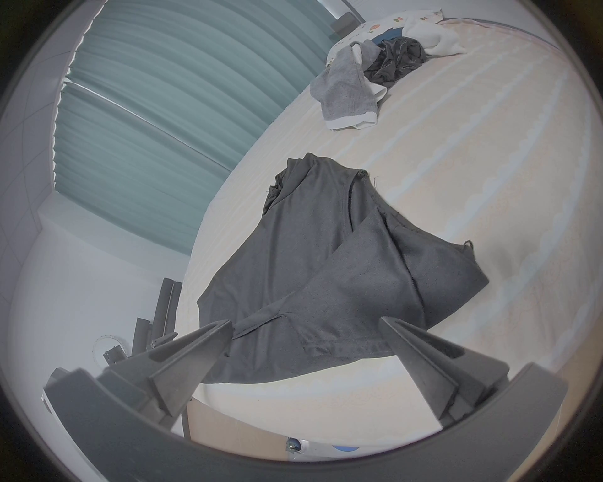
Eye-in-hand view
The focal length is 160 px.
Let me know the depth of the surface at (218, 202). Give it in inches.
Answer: 42.0 in
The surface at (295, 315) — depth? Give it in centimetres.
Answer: 18.9 cm
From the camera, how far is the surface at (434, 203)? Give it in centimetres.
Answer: 13.7 cm
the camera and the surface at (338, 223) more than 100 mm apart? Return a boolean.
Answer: True
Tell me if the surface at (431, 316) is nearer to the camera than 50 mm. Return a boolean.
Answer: False
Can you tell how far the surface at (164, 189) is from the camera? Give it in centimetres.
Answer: 142.0 cm
